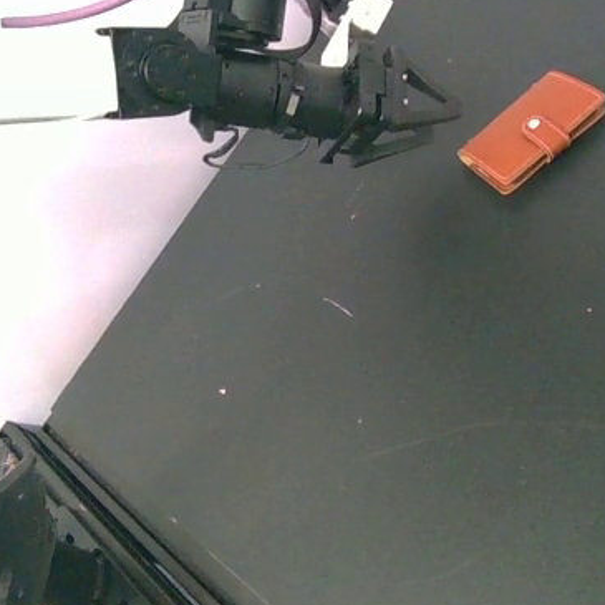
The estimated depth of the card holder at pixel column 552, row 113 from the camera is 514 millimeters.
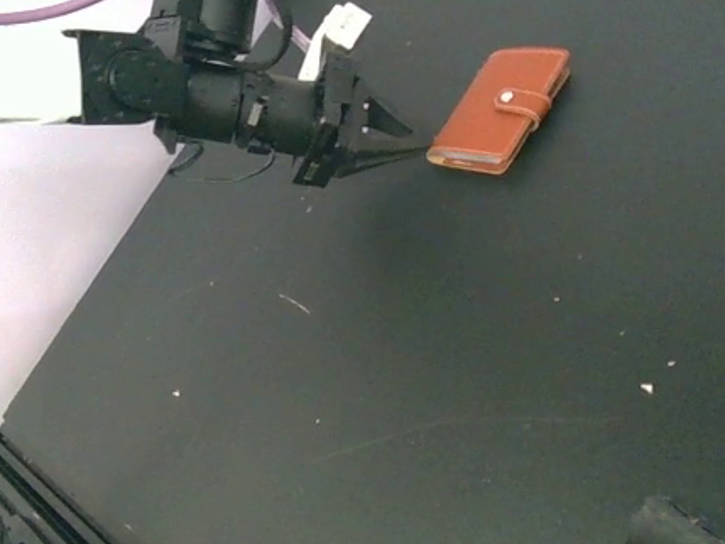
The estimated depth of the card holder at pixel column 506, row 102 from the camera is 490 millimeters.
